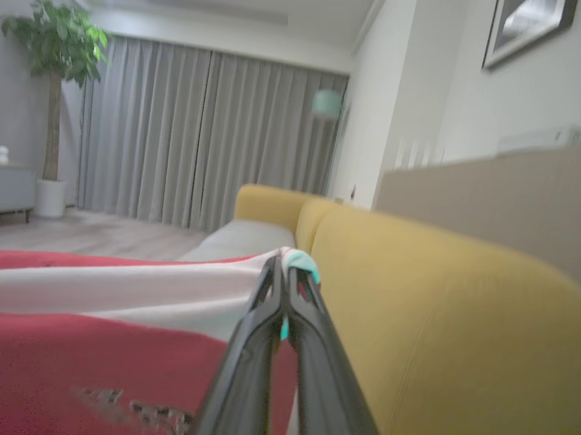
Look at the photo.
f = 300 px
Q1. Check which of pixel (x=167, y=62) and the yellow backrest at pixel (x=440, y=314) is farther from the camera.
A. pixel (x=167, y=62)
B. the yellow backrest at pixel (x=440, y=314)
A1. A

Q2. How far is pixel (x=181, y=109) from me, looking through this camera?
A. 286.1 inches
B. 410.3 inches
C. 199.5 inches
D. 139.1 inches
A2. D

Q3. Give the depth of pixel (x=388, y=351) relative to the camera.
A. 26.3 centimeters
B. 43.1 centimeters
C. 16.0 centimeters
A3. B

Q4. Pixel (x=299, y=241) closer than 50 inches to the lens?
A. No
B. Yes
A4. A

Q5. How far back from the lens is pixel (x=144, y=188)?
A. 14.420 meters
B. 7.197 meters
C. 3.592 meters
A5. C

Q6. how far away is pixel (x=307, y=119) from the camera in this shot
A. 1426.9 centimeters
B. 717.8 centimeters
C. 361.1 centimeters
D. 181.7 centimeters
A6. C

